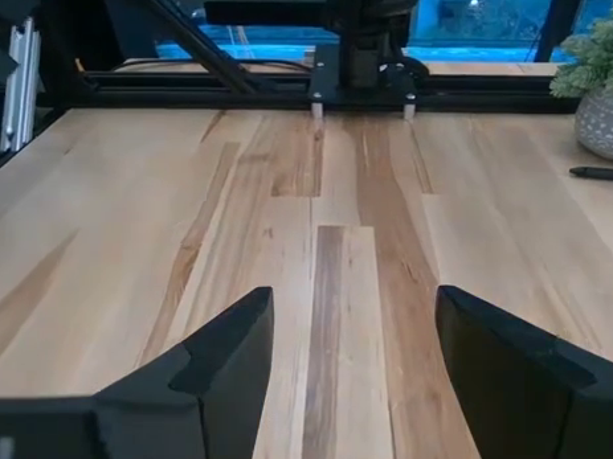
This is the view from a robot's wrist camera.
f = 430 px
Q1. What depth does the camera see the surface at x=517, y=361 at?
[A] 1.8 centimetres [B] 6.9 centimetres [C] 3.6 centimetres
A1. [B] 6.9 centimetres

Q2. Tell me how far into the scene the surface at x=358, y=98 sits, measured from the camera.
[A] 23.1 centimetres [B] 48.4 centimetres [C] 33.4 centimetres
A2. [B] 48.4 centimetres

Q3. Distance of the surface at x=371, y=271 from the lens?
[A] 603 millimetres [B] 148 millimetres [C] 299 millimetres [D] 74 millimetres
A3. [C] 299 millimetres

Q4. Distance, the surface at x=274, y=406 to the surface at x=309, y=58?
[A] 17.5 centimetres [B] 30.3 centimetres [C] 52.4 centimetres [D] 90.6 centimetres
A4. [C] 52.4 centimetres

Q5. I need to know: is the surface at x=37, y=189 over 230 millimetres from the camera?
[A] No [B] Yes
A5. [B] Yes

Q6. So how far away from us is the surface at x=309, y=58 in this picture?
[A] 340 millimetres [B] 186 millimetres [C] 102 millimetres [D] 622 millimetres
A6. [D] 622 millimetres

